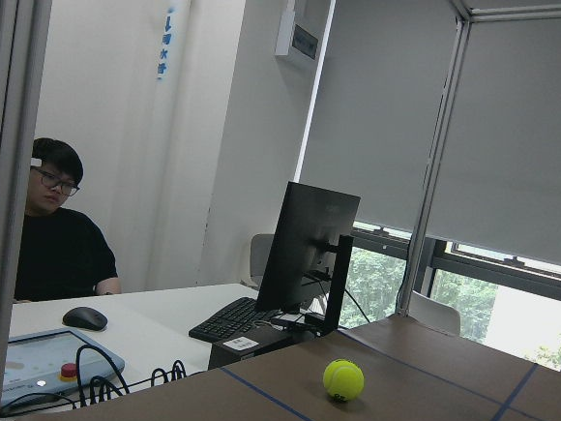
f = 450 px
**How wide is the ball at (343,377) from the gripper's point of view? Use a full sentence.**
The real-world width of the ball at (343,377) is close to 6.8 cm.

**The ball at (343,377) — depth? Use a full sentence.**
In this image, the depth of the ball at (343,377) is roughly 74.6 cm.

